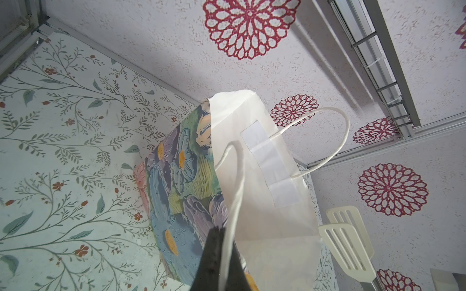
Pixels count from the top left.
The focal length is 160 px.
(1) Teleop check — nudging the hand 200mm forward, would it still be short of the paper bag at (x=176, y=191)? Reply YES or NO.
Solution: NO.
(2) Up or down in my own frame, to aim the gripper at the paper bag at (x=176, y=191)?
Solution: Down.
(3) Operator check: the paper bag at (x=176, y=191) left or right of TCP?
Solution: Left.
